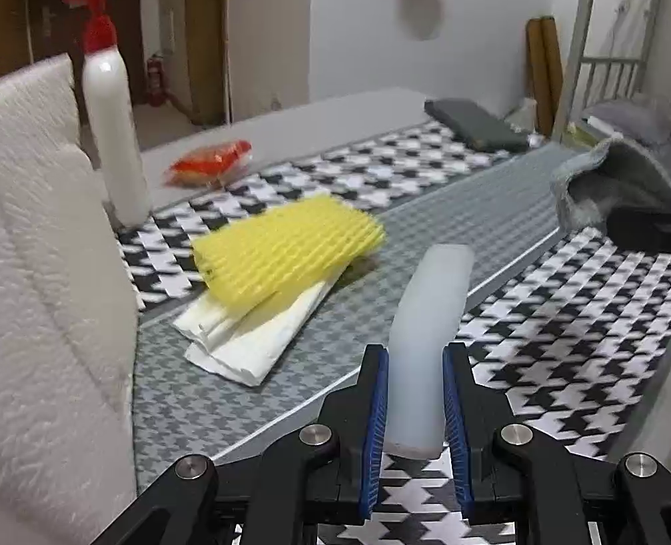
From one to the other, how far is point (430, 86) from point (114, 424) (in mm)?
1773

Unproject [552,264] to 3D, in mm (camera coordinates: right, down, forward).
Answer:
(155, -5, 267)

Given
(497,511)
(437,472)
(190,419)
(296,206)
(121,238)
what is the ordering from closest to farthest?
(497,511) < (437,472) < (190,419) < (296,206) < (121,238)

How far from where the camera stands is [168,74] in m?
2.912

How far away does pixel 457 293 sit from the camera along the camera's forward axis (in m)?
0.136

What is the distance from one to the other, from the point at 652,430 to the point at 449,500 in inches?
4.62

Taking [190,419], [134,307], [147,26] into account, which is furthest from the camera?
[147,26]

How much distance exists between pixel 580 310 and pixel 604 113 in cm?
145.6

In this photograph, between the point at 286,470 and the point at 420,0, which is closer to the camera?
the point at 286,470

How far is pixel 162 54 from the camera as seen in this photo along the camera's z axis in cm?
294.7

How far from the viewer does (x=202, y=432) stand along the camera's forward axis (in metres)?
0.184

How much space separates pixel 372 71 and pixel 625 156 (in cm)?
146.7

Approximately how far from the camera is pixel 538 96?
6.329 feet

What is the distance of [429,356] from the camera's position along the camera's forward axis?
0.118 meters

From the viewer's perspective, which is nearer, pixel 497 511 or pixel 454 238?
pixel 497 511

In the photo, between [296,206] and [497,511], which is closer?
[497,511]

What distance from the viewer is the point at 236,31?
165.0 centimetres

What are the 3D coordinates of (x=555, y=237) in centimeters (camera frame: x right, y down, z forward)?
(17.4, -2.7, 29.3)

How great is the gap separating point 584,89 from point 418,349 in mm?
1624

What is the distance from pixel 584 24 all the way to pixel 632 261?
1194mm

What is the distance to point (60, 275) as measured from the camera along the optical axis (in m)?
0.139

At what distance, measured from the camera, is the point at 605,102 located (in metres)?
1.302

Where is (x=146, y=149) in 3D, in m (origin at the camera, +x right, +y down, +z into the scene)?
(-1.254, -0.756, 2.377)
